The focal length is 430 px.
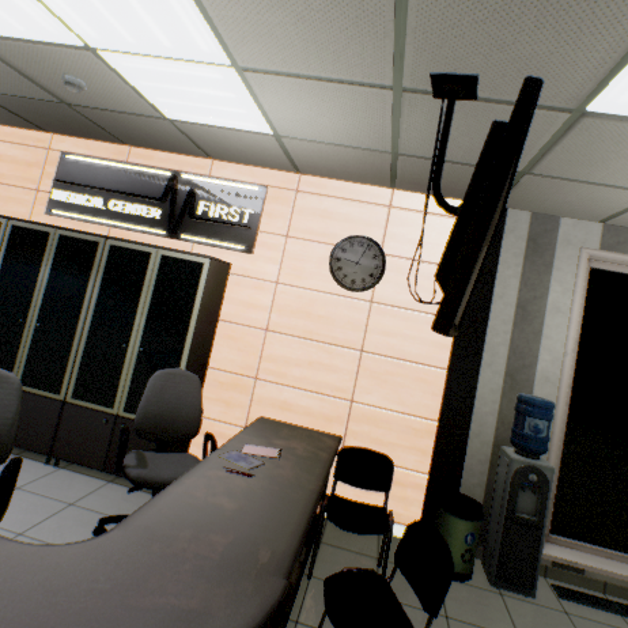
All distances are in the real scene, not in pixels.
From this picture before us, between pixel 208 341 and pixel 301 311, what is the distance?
3.21 feet

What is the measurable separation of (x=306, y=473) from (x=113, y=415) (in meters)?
2.05

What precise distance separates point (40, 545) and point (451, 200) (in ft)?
13.2

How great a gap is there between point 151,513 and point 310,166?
3.15m

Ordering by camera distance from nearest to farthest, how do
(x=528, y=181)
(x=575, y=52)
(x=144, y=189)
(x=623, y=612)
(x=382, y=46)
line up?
1. (x=575, y=52)
2. (x=382, y=46)
3. (x=528, y=181)
4. (x=623, y=612)
5. (x=144, y=189)

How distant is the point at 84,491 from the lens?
402 cm

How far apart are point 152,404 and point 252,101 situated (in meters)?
2.46

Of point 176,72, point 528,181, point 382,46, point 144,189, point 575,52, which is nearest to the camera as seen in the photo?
point 575,52

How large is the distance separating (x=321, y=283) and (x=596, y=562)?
3.54 meters

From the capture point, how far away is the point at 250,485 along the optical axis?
2.88 m

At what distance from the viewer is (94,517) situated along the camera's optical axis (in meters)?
3.67

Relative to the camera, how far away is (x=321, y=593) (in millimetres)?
3284

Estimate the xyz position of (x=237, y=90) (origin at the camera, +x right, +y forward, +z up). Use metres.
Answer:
(-0.52, 2.85, 1.54)

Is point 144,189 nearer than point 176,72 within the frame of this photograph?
No

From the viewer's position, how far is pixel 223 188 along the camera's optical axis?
15.1ft

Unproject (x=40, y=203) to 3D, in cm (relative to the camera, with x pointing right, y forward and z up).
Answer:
(-314, 503, 130)

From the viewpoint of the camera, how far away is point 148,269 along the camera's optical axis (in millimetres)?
4195

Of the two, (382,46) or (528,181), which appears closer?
(382,46)

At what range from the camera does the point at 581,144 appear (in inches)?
101

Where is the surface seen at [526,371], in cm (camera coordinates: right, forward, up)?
(203, 414, -53)

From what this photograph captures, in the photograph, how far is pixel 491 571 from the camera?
3.78 m

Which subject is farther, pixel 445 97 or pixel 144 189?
pixel 144 189

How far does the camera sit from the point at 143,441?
4.17m
